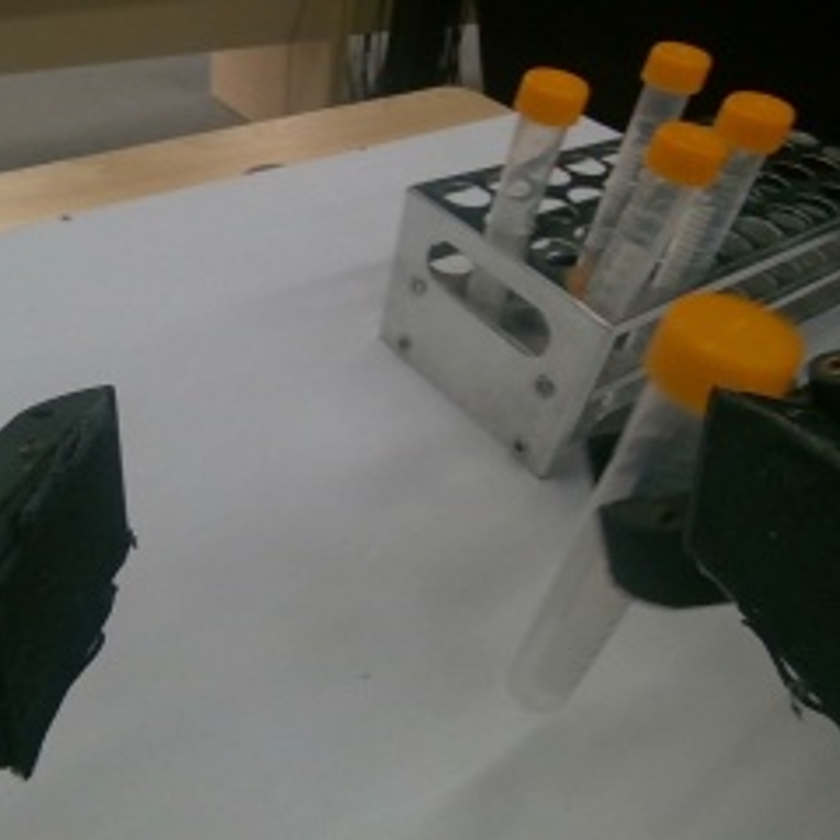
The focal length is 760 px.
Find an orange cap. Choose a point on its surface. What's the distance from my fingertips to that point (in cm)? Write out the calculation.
Where the fingertips would meet: at (395, 433), depth ≈ 11.2 cm
Orange cap: at (729, 344), depth ≈ 11.1 cm
Forward = object depth - fingertip depth = 11.1 - 11.2 = -0.1 cm
Right of the fingertips ≈ 4.9 cm
Down from the fingertips ≈ -1.3 cm
Total distance = sqrt(forward^2 + right^2 + down^2) = sqrt((-0.1)^2 + 4.9^2 + (-1.3)^2) = 5.1 cm
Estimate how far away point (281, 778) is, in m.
0.199
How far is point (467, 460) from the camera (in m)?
0.293
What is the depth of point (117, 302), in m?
0.342
